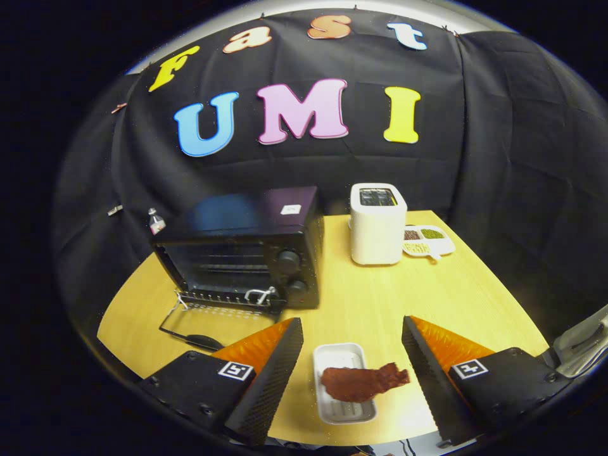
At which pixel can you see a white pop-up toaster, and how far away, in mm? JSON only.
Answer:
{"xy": [377, 222], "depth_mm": 394}

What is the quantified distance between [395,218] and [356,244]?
0.351 feet

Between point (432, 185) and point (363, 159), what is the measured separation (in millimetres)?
369

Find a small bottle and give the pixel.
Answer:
(156, 221)

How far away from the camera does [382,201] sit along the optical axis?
1.400 feet

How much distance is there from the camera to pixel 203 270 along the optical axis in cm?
45.9

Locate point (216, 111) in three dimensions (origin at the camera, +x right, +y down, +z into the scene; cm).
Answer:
(-40.8, -55.8, 69.5)

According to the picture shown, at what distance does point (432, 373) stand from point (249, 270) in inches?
16.49

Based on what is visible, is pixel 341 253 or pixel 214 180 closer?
pixel 341 253

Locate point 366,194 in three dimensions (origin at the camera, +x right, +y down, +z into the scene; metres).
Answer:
(0.148, -0.096, 0.480)

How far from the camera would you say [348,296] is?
14.43 inches

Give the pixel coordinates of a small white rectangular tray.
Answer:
[346, 412]

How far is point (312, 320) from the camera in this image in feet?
1.08

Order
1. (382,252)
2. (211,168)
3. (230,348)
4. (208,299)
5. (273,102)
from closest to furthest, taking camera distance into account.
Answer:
(230,348)
(208,299)
(382,252)
(273,102)
(211,168)

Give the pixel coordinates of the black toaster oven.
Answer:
(243,250)

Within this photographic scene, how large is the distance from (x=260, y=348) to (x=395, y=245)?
0.39 m

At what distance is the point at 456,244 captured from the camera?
427 millimetres

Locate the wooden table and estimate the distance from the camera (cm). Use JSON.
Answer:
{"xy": [377, 298], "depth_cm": 34.6}

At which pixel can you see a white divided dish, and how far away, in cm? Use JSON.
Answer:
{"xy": [427, 240], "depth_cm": 45.2}

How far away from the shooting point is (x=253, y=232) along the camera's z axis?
29.4 centimetres

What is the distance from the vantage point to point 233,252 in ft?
1.50

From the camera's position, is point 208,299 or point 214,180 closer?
point 208,299

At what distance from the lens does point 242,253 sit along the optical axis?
452mm
